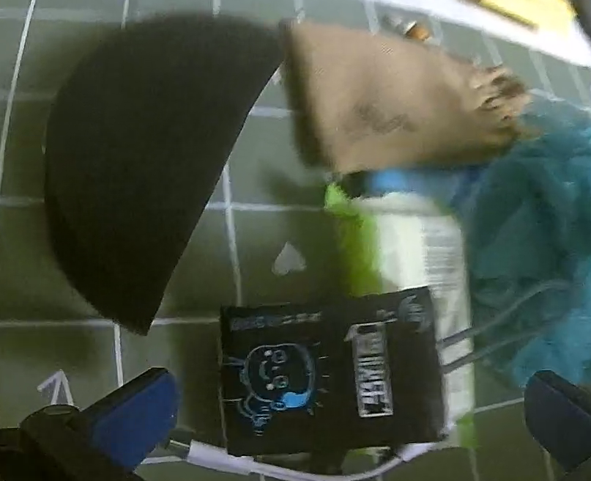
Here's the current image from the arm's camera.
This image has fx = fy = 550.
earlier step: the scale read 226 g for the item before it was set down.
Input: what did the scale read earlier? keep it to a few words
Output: it read 226 g
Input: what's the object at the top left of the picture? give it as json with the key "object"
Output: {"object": "dark half-round flat piece"}
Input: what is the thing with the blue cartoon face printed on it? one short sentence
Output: it's a black rectangular packet.
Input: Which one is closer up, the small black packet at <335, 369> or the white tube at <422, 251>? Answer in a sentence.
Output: Checking the small black packet at <335, 369> against the white tube at <422, 251>, the one with less depth is the small black packet.
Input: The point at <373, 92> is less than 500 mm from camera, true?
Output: Yes.
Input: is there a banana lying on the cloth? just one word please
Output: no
